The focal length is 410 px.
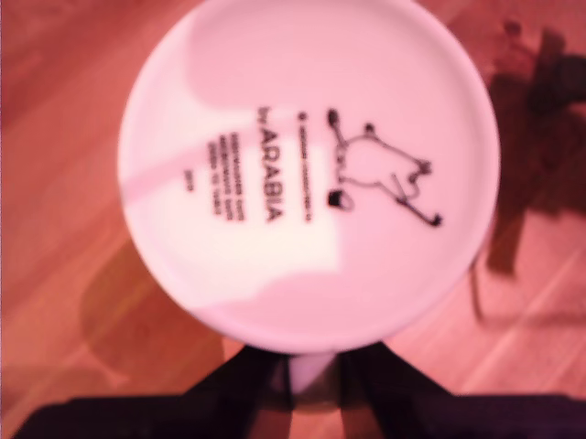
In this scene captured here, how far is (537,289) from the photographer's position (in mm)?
300

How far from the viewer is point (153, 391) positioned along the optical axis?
0.256 m

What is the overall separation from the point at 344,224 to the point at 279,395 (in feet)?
0.145

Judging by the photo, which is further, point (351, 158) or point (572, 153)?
point (572, 153)

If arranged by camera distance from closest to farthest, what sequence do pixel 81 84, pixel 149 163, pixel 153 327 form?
pixel 149 163
pixel 153 327
pixel 81 84

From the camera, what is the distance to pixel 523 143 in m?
0.324

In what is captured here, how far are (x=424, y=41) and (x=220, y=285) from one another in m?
0.062

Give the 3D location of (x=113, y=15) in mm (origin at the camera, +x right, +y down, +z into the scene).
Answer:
(-138, -155, 302)

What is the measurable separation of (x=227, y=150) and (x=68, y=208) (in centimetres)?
23.2

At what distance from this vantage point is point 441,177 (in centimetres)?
8.3

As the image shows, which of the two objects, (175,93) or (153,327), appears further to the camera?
(153,327)

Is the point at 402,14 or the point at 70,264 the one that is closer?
the point at 402,14

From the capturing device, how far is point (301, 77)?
0.276 feet

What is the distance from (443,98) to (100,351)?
0.830 feet

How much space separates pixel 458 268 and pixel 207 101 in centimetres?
5.9

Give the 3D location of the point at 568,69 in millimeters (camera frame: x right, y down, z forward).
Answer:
(218, -131, 342)

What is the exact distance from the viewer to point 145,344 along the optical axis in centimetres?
26.1

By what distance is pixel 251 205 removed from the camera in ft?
0.278

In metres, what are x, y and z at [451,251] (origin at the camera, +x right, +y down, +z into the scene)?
(0.028, 0.004, 0.080)

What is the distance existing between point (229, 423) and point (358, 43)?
7.3 cm

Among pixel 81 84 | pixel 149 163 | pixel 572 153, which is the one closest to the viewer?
pixel 149 163

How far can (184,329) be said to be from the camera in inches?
10.45

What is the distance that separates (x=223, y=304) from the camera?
3.10 inches
